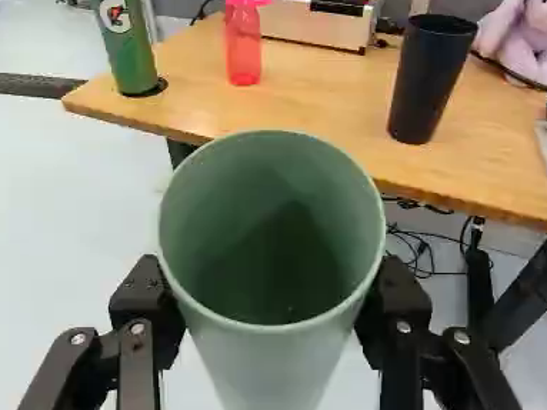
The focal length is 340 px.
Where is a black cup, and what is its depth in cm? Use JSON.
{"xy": [439, 39], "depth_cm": 39.2}
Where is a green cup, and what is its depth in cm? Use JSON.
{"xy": [270, 217], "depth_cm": 17.1}
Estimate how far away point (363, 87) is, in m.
0.63
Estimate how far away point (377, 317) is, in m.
0.13
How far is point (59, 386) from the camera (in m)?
0.10
